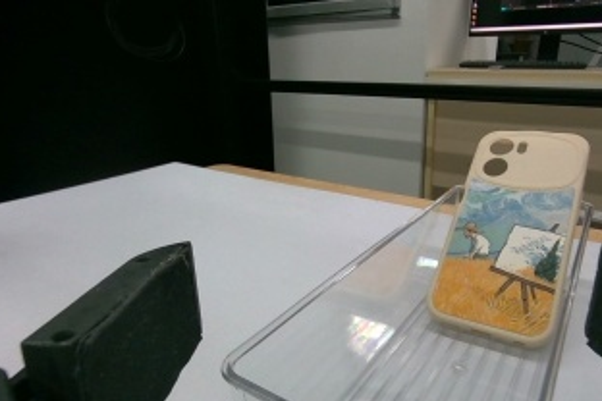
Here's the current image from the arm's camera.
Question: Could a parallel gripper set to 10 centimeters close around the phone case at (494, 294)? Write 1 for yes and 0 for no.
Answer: 1

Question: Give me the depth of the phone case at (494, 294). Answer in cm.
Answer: It's 26.7 centimeters away.

